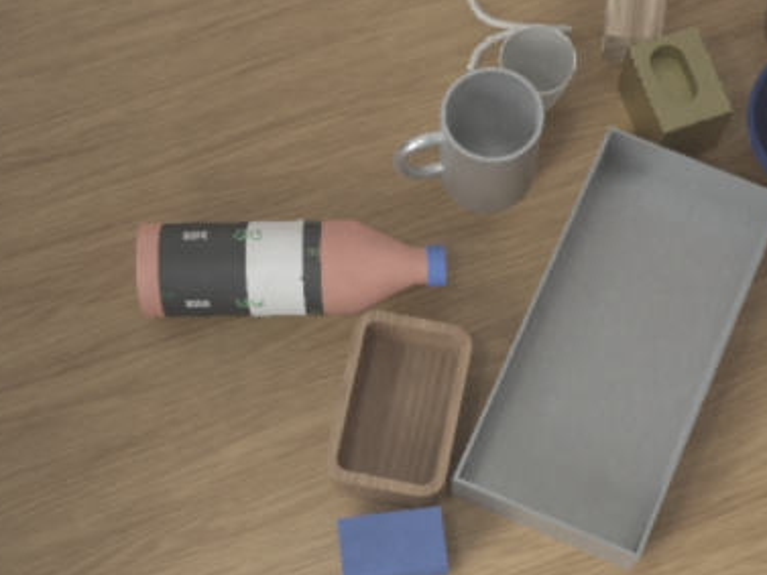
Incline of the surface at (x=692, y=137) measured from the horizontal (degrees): 90°
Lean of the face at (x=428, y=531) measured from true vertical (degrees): 90°
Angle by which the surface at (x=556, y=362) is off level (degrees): 0°
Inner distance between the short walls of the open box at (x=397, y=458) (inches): 4.3 in
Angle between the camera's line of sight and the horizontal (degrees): 70°
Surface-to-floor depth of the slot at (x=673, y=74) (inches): 0.7 in
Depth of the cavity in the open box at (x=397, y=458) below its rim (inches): 1.8 in
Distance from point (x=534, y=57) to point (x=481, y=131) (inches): 2.7 in
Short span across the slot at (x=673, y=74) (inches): 1.1 in
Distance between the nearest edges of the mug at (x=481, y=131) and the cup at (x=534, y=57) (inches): 0.3 in
